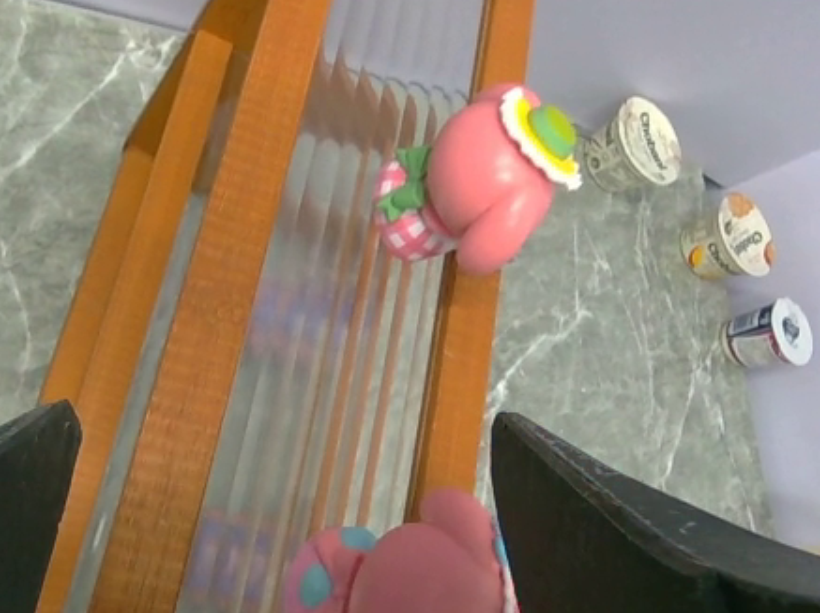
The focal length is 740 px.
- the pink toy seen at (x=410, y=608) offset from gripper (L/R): Right: 0.028 metres
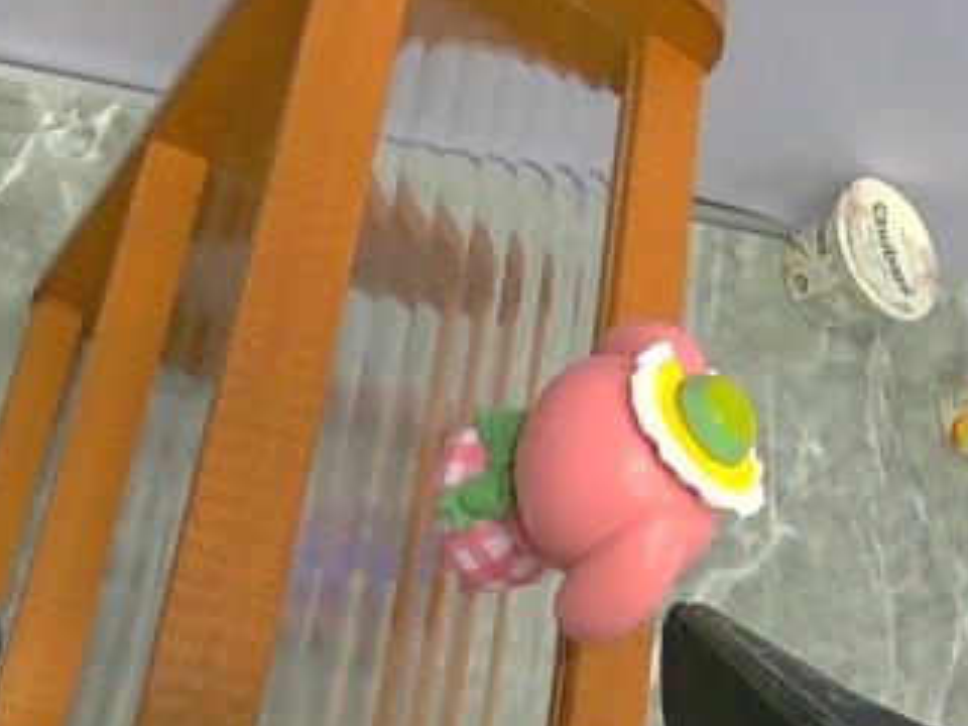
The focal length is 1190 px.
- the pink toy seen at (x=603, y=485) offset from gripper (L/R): Right: 0.044 metres
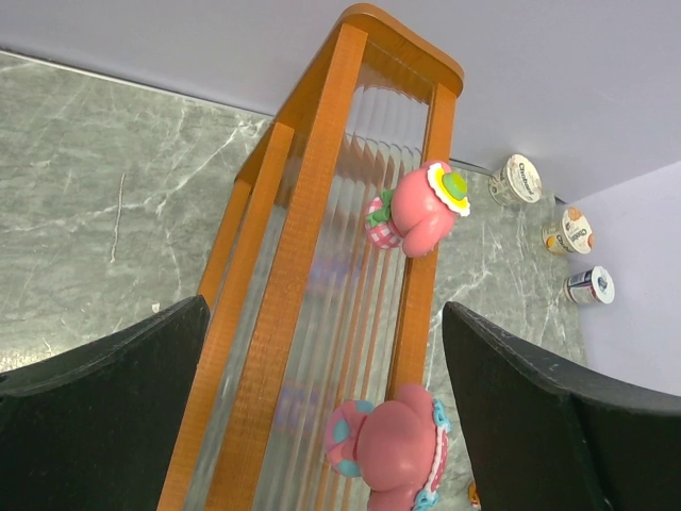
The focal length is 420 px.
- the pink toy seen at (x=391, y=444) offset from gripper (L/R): Right: 0.028 metres
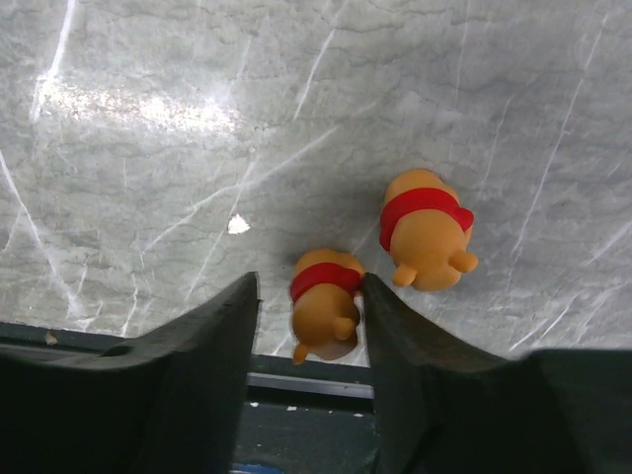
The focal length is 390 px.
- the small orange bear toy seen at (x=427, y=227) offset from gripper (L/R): Right: 0.038 metres
